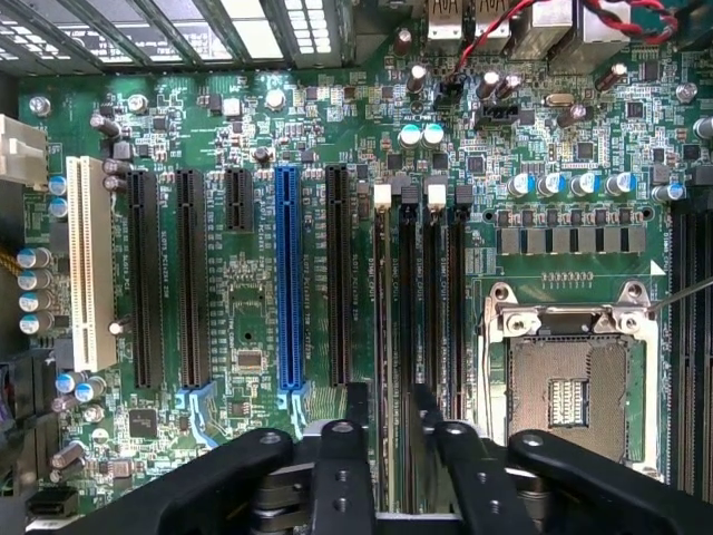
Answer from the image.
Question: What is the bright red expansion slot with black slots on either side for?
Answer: That slot is blue, not red.

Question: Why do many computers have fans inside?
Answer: To keep parts cool

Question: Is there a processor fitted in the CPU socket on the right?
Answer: No, the socket is empty.

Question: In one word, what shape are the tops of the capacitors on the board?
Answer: Round

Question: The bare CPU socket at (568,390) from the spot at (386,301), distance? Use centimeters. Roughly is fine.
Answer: About 9 centimetres

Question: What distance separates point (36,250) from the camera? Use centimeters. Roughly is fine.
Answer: About 18 centimetres

